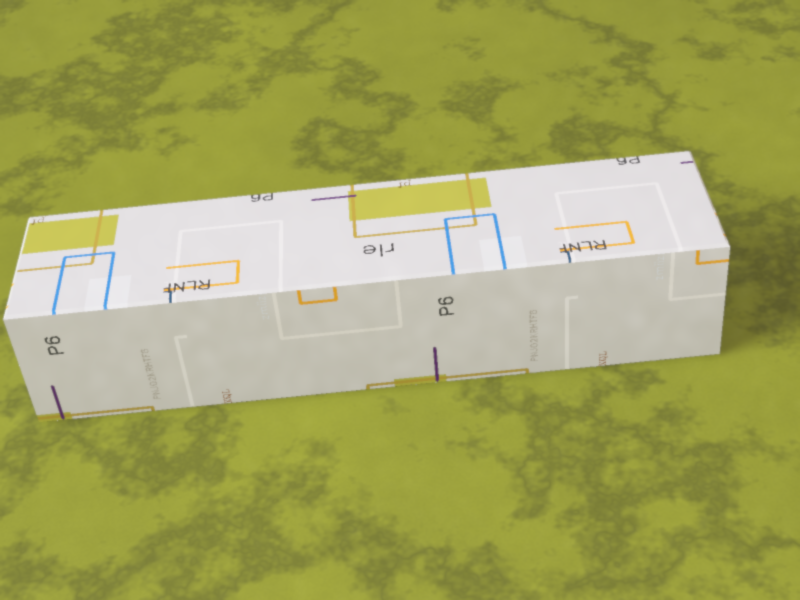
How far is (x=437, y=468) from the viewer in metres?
0.353

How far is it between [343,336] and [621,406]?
7.7 cm

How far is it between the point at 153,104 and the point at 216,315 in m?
0.174

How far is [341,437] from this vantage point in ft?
1.196

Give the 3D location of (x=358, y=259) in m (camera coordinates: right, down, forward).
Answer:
(-0.011, -0.011, 0.360)

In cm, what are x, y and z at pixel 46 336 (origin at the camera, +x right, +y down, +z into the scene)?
(-9.4, 1.0, 35.8)

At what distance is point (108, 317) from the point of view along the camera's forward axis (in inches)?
13.97

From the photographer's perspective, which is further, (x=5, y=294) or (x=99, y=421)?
(x=5, y=294)

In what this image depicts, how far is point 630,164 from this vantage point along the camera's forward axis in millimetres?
384

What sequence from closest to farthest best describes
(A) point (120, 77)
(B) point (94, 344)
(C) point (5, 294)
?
(B) point (94, 344), (C) point (5, 294), (A) point (120, 77)

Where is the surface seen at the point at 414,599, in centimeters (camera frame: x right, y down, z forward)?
(0.3, 7.1, 32.1)

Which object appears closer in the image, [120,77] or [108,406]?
[108,406]

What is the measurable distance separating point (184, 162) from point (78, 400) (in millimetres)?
127

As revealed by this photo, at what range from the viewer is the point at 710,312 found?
0.367 meters

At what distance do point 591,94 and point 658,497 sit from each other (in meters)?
0.193

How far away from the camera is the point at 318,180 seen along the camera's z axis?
45.9 centimetres

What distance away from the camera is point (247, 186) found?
46.0 cm

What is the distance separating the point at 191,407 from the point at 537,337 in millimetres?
98

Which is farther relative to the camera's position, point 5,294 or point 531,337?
point 5,294

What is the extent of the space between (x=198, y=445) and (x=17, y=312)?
5.9 cm

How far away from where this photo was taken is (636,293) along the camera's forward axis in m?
0.361

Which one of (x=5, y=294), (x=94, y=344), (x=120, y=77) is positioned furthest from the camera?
(x=120, y=77)

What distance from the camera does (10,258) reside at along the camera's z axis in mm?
439
